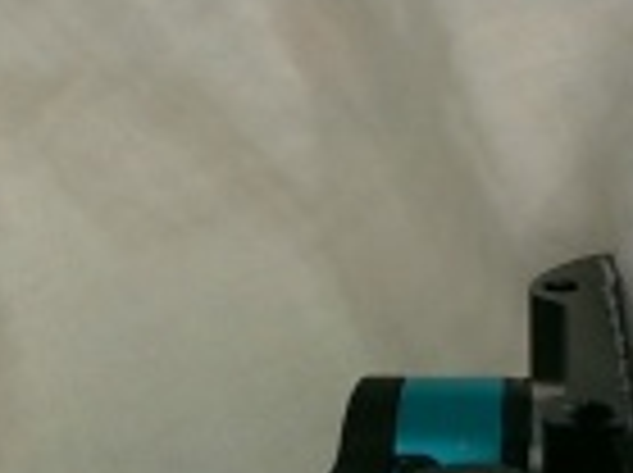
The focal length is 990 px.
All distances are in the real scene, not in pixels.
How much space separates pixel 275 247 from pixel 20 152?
41 mm

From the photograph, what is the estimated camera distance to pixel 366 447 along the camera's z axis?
0.083 metres

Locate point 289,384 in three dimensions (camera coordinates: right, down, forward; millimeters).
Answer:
(-3, 18, 121)

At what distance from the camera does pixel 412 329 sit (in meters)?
0.120

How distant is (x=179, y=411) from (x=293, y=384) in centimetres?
1.4

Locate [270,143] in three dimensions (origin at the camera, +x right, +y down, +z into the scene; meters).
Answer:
(-0.005, -0.012, 0.136)

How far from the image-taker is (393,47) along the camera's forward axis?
0.436ft

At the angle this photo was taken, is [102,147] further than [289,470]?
Yes

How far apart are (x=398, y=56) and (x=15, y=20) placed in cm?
5.9

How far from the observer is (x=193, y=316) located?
0.129 meters

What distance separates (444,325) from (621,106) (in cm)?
3.5

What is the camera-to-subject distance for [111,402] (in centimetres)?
12.9

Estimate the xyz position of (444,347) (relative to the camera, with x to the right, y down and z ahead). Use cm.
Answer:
(1.5, 1.3, 11.8)

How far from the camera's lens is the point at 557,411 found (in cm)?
7.7

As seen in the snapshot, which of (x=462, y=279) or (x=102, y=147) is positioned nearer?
(x=462, y=279)

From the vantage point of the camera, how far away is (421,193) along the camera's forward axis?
0.417 feet

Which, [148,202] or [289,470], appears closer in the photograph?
[289,470]

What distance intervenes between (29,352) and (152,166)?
0.029 m

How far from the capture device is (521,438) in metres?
0.082

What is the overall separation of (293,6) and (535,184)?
0.145 ft

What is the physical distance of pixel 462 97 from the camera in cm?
12.5
